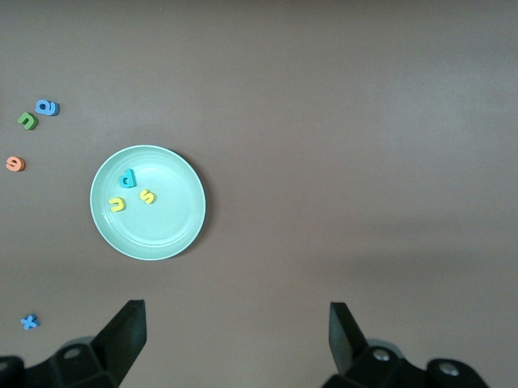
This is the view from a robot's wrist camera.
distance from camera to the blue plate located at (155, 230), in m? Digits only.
0.553
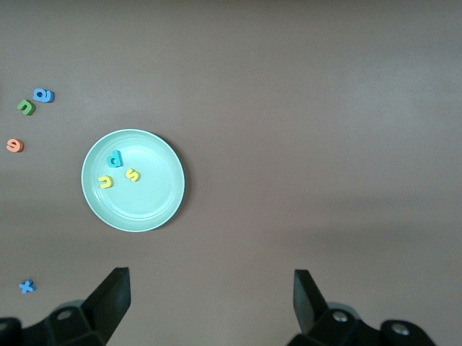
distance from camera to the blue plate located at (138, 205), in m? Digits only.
0.553
